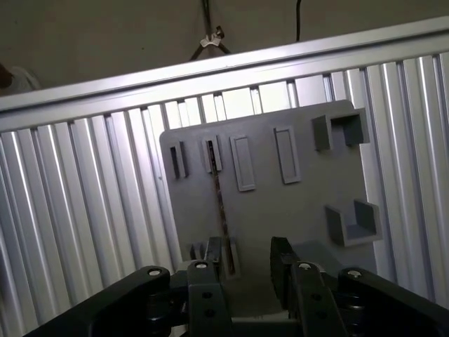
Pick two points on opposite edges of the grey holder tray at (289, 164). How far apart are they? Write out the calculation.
Real size ≈ 20.4 cm
Edges: (177, 228), (365, 195)
Size in the image = sqrt((365 - 177)^2 + (228 - 195)^2) = 191 px
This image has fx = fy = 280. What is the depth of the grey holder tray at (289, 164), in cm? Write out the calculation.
Distance from the camera = focal length * real size / size in the image = 280 * 20.4 / 191 = 29.9 cm
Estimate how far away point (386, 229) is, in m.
0.30
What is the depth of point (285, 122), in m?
0.29
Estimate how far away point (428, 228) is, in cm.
30.6
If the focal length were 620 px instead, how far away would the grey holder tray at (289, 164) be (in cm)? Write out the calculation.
Distance from the camera = focal length * real size / size in the image = 620 * 20.4 / 191 = 66.2 cm
